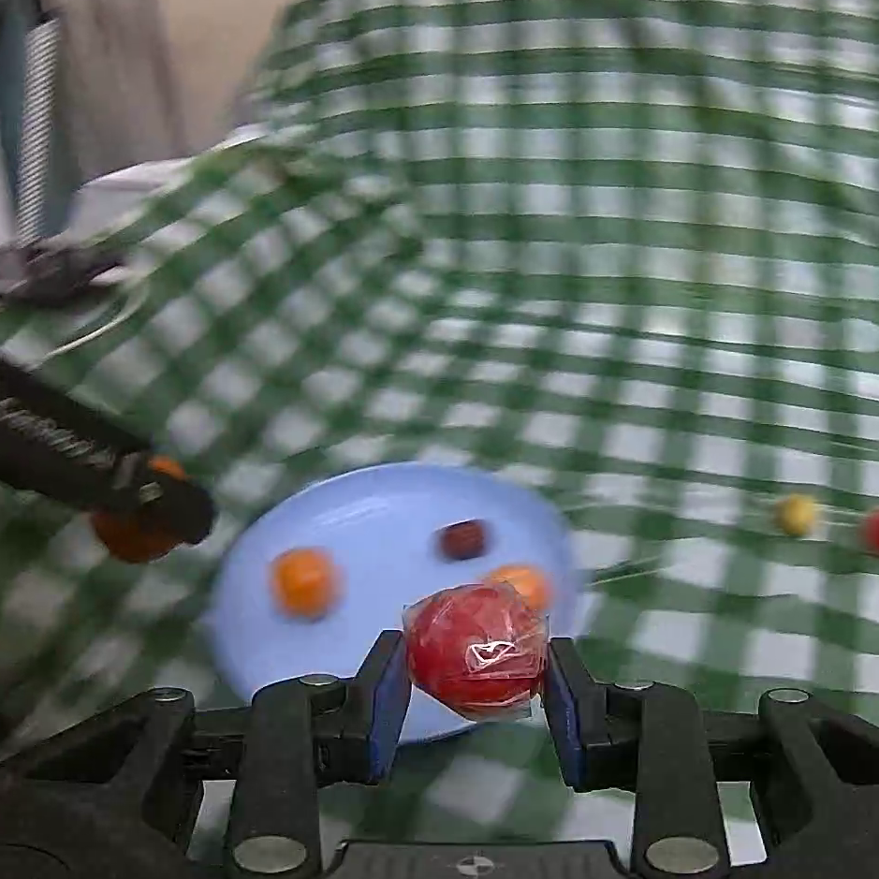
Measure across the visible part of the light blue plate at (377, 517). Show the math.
Real size: about 20.1 cm
Edges: (213, 601), (568, 532)
Size in pixels = sqrt((568 - 213)^2 + (601 - 532)^2) = 362 px
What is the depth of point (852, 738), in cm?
7.7
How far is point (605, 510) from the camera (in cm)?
43.2
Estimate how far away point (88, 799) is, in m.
0.060
